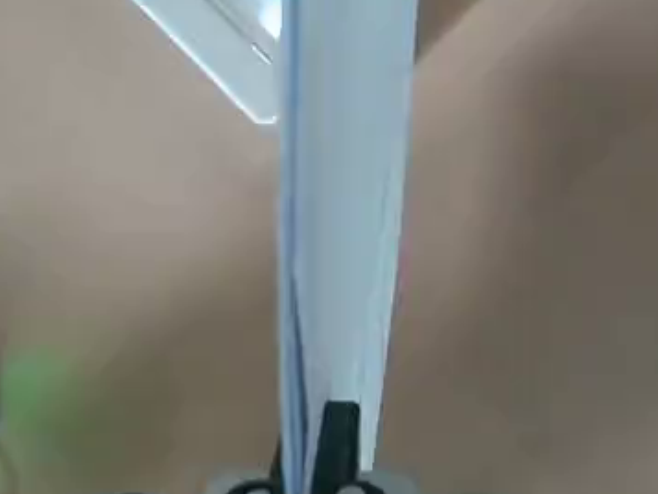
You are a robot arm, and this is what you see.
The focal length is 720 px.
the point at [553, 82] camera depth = 0.52 meters
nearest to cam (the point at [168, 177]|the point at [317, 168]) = the point at [317, 168]
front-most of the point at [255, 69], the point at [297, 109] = the point at [297, 109]
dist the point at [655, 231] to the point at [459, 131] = 0.17 meters
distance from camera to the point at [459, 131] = 0.55 meters
